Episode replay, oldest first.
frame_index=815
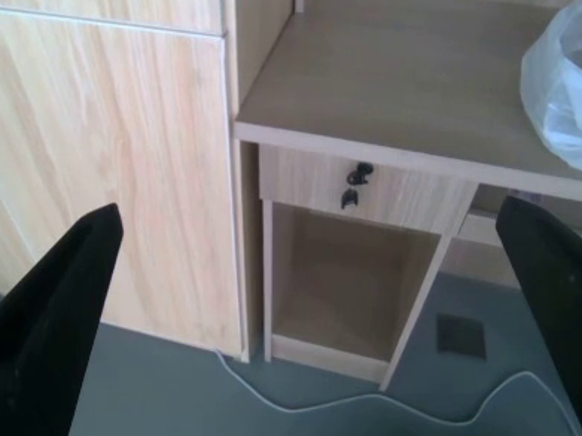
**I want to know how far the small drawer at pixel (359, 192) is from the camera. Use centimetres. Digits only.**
70.1

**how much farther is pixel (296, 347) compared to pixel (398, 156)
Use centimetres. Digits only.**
44.7

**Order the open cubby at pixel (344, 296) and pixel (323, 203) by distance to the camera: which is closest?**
pixel (323, 203)

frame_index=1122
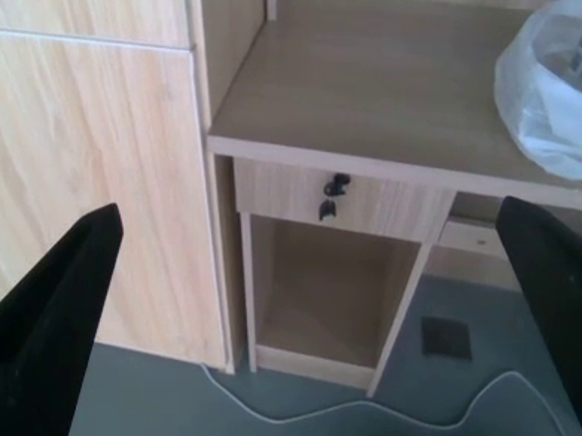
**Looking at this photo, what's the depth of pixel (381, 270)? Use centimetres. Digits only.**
117.8

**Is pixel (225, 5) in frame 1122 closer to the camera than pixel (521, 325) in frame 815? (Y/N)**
Y.

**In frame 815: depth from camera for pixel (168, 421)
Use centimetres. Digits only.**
102.8

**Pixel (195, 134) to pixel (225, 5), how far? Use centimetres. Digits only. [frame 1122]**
16.4

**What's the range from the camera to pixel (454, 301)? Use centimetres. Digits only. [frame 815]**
126.7

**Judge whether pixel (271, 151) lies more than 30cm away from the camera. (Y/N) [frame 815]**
Y.

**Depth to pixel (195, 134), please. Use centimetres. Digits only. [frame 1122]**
63.5

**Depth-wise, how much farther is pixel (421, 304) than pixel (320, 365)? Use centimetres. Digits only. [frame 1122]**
20.4

